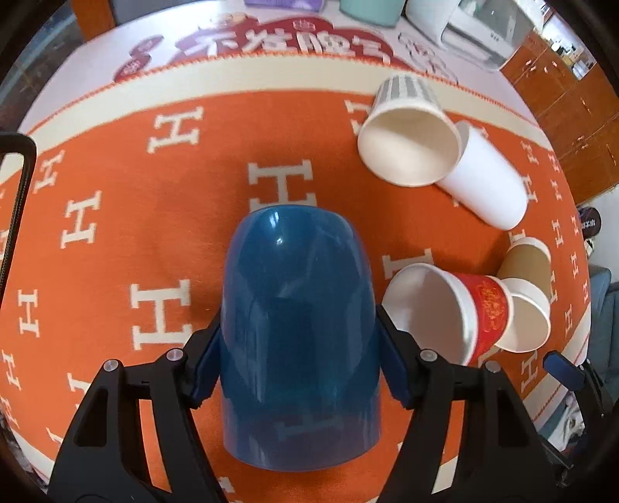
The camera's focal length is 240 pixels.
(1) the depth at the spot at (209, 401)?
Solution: The z-distance from the camera to the spot at (209, 401) is 11.9 centimeters.
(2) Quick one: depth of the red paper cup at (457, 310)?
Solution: The distance between the camera and the red paper cup at (457, 310) comes out to 9.1 centimeters.
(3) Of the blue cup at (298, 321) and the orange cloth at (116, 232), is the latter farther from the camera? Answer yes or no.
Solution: Yes.
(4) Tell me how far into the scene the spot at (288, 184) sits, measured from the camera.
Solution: The spot at (288, 184) appears at a camera distance of 16.6 centimeters.
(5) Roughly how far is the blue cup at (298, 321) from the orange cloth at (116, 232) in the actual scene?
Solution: Measured point to point, the blue cup at (298, 321) and the orange cloth at (116, 232) are 15.3 centimeters apart.
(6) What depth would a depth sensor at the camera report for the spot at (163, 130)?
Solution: The estimated depth of the spot at (163, 130) from the camera is 16.4 centimeters.
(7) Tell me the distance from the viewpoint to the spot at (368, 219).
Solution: In this image, the depth of the spot at (368, 219) is roughly 16.8 centimeters.
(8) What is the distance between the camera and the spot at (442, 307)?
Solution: The estimated depth of the spot at (442, 307) from the camera is 10.1 centimeters.
